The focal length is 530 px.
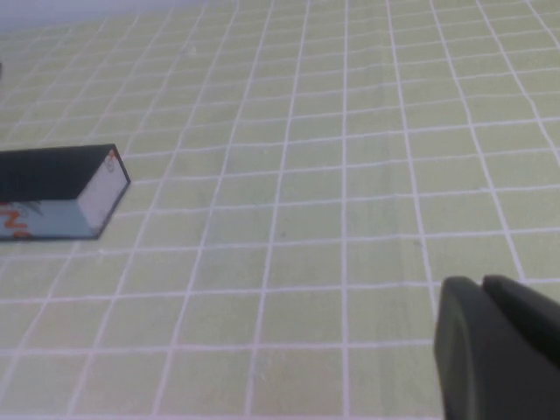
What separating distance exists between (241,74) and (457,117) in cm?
24.0

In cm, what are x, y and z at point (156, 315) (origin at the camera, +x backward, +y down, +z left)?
(-32.7, 5.8, 7.5)

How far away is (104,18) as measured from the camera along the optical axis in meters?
0.786

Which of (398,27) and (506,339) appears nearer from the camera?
(506,339)

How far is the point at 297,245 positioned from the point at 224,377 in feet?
0.338

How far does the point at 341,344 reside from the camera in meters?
0.286

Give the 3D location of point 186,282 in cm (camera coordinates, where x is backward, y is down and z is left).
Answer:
(-34.4, 3.9, 5.9)

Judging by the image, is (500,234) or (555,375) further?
(500,234)

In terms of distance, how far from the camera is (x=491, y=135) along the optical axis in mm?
404

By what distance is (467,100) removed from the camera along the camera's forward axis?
0.445 metres

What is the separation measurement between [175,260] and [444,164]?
20.5cm

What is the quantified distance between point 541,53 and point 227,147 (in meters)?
0.296

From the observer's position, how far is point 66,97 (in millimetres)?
599

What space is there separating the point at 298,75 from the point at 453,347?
0.467 m

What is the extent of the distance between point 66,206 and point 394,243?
0.227 m

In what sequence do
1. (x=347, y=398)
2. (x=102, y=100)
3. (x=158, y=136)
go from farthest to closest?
1. (x=102, y=100)
2. (x=158, y=136)
3. (x=347, y=398)

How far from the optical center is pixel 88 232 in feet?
1.287

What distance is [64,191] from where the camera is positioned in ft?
1.249

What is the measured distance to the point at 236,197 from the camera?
40.3 centimetres

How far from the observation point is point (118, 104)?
0.562 m

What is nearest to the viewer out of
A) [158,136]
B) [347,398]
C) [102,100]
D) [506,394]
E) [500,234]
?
[506,394]

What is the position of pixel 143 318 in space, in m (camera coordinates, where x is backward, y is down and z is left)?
(-0.327, 0.060, 0.083)

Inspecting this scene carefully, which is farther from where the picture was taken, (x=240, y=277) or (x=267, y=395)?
(x=240, y=277)
